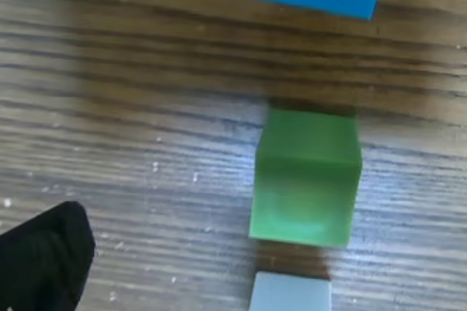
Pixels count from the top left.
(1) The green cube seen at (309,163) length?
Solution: My estimate is 0.04 meters.
